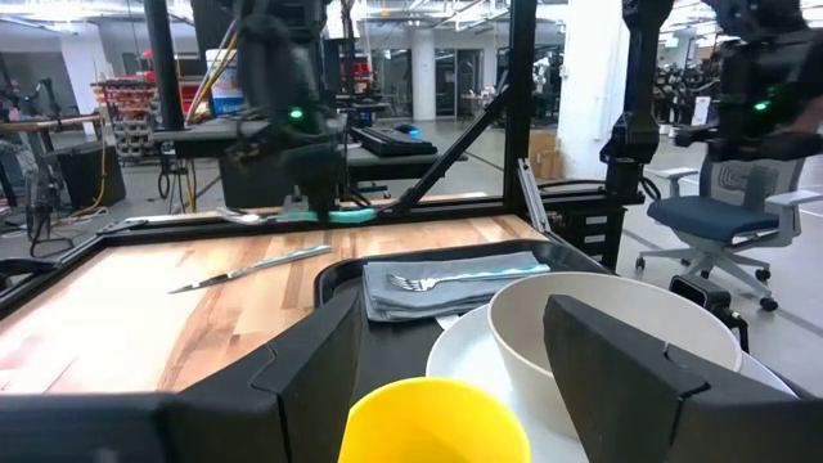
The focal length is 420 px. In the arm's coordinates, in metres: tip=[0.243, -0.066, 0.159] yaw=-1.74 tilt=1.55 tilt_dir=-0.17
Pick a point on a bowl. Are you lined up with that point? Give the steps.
Bowl: pixel (525, 337)
Spot straight below the gripper: below the picture
Offset right in the picture: about 0.084 m
Offset up in the picture: about 0.224 m
Picture right, in the arm's axes = (cos(yaw), sin(yaw)) = (cos(-1.74), sin(-1.74)) = (-0.168, -0.986)
Picture up, in the arm's axes = (-sin(yaw), cos(yaw)) = (0.986, -0.168)
Move = offset right * picture right + offset up * picture up = 0.084 * (-0.168, -0.986) + 0.224 * (0.986, -0.168) = (0.207, -0.120) m
Goal = tip + move = (0.243, -0.066) + (0.207, -0.120) = (0.450, -0.186) m
Length of the move = sqrt(0.207^2 + (-0.120)^2) = 0.239 m
Lined up (within 0.02 m)? 0.239 >= 0.02, so no
